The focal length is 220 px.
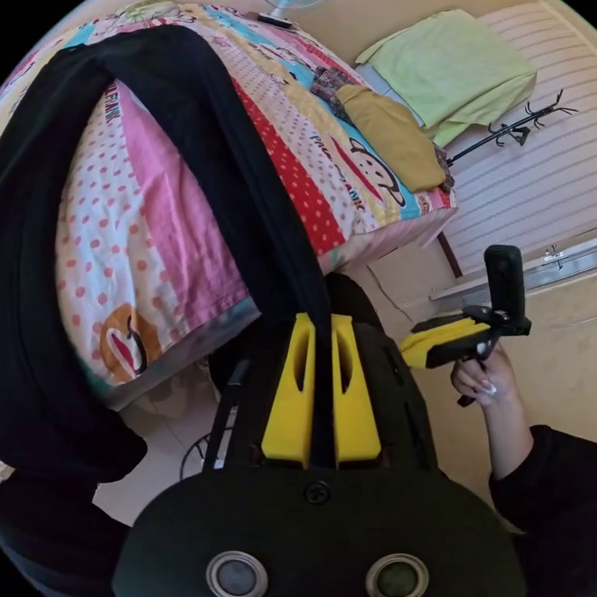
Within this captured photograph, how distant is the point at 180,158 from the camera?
0.232 m

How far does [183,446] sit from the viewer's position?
745mm

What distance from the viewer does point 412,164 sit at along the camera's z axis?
539 millimetres

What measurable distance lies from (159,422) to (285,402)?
3.288ft

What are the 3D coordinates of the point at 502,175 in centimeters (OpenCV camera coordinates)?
(180.8, -121.6, 131.0)

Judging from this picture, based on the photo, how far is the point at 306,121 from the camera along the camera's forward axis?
1.386 ft

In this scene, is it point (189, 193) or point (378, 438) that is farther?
point (189, 193)

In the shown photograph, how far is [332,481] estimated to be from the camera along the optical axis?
4.4 cm

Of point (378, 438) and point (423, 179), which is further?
point (423, 179)

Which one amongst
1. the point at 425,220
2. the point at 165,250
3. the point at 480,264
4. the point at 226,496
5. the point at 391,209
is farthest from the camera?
the point at 480,264

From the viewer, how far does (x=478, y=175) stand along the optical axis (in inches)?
58.94

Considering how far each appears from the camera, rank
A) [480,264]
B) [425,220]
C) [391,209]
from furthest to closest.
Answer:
[480,264] > [425,220] > [391,209]

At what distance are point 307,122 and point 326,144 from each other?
0.249ft

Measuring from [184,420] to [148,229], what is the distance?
881 mm

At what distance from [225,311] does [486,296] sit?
1.895m

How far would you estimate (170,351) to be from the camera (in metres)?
0.221

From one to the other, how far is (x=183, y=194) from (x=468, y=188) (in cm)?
246.8

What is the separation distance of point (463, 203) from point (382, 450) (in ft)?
8.369

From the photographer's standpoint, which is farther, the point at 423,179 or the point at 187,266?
the point at 423,179

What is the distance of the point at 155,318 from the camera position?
0.194 metres

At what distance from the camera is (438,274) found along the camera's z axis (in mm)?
1936

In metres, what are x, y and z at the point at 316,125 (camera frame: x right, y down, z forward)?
(0.028, -0.407, 0.438)

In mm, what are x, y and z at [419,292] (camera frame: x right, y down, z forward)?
(1033, -71, 1721)
